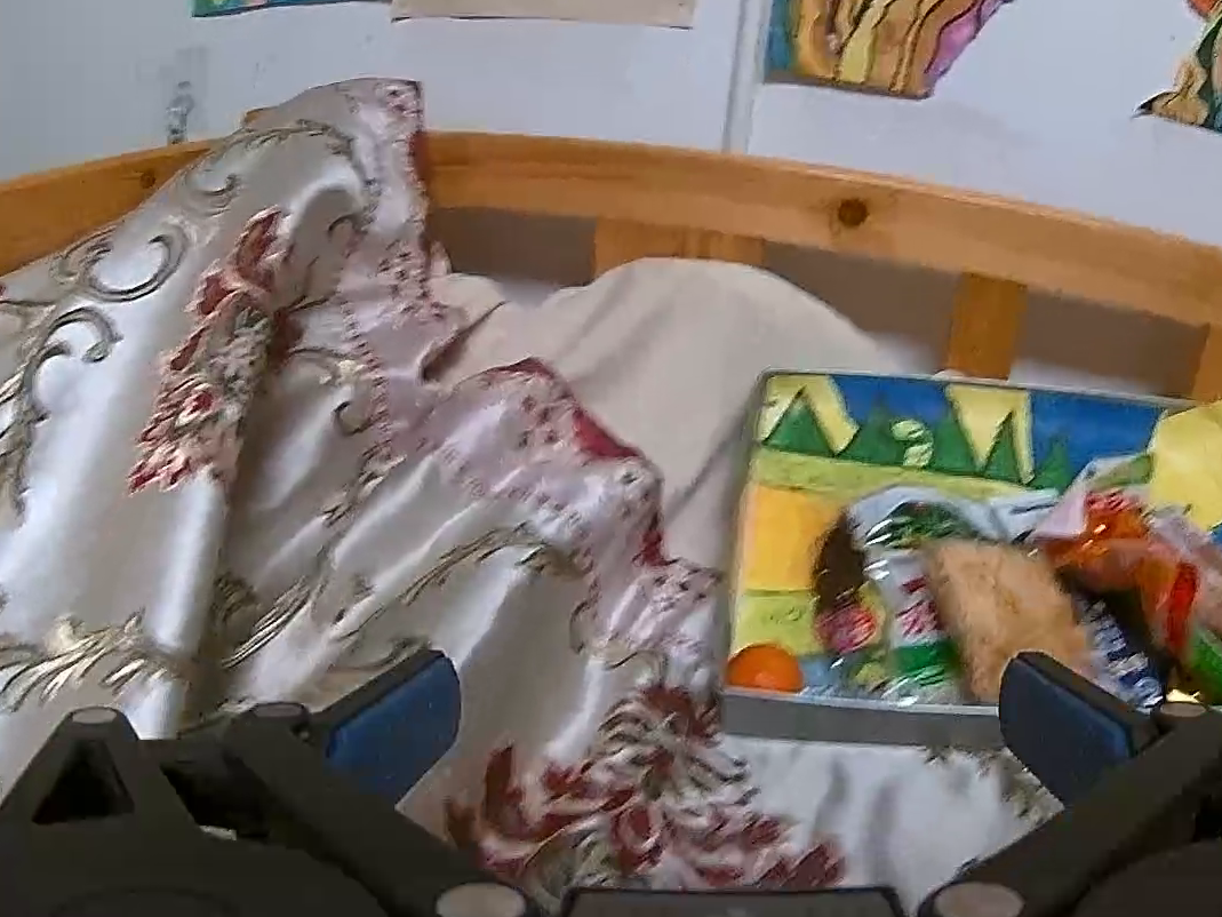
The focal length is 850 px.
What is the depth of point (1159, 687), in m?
0.355
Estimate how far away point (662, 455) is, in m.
0.474
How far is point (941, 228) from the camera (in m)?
0.548
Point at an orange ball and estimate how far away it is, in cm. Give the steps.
Pixel: (766, 663)
Opposite edges: (729, 662), (801, 670)
Apparent size = √((801 - 729)² + (670 - 662)²) = 72 px
Actual size ≈ 3.2 cm
Depth = focal length × actual size / apparent size = 850 × 3.2 / 72 = 37.8 cm
